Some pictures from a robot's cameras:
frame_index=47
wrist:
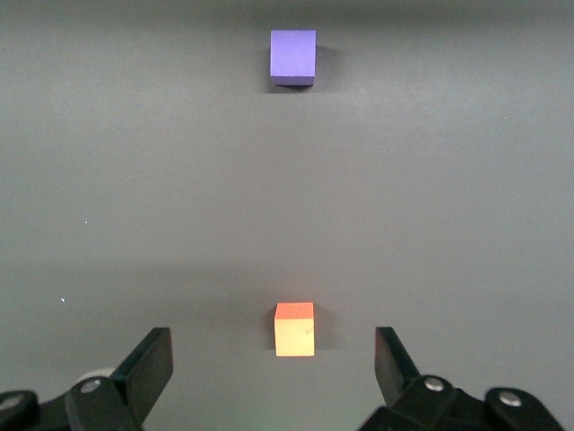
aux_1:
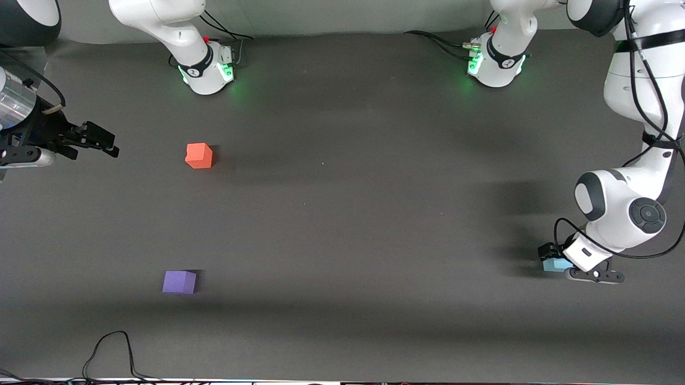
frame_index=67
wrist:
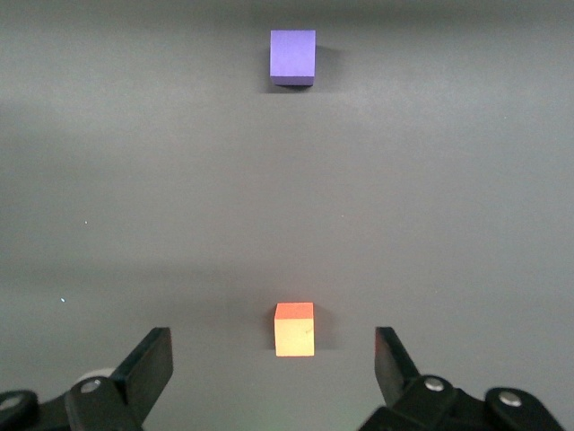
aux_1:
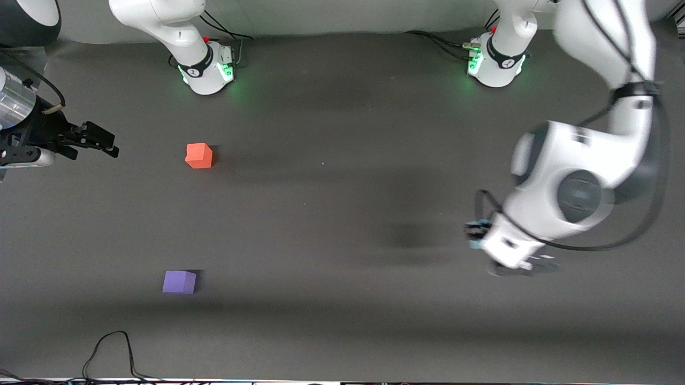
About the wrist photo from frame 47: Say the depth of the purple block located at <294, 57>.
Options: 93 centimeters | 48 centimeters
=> 48 centimeters
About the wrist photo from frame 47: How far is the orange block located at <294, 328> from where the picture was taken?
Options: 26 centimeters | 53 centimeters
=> 53 centimeters
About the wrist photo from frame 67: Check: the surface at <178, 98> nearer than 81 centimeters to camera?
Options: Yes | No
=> Yes
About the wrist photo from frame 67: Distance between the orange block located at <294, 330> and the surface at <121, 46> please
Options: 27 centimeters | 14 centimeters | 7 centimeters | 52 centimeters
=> 52 centimeters
